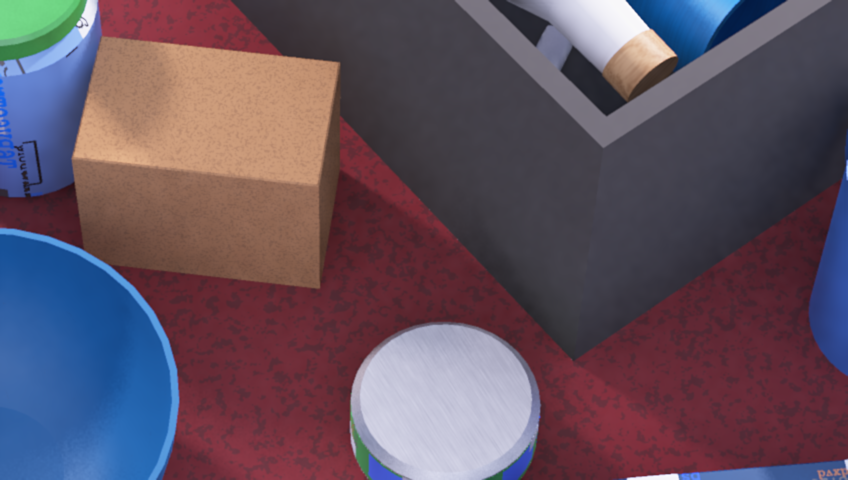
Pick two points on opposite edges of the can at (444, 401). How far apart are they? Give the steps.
Physical size ≈ 8.4 cm
Endpoints: (351, 401), (539, 401)
Apparent size = 539 - 351 = 188 px
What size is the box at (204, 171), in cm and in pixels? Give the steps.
Physical size ≈ 10.8 cm
Endpoints: (193, 273), (219, 49)
Apparent size = sqrt((219 - 193)^2 + (273 - 49)^2) = 226 px
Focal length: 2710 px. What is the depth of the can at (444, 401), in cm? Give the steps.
Depth = focal length * physical size / apparent size = 2710 * 8.4 / 188 = 121.1 cm
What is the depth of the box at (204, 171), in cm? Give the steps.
Depth = focal length * physical size / apparent size = 2710 * 10.8 / 226 = 129.5 cm
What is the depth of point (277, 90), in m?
1.243
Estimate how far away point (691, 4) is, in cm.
123.6
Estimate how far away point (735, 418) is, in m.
1.251
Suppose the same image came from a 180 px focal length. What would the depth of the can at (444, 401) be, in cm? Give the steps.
Depth = focal length * physical size / apparent size = 180 * 8.4 / 188 = 8.0 cm
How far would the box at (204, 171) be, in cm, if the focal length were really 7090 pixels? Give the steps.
Depth = focal length * physical size / apparent size = 7090 * 10.8 / 226 = 338.8 cm
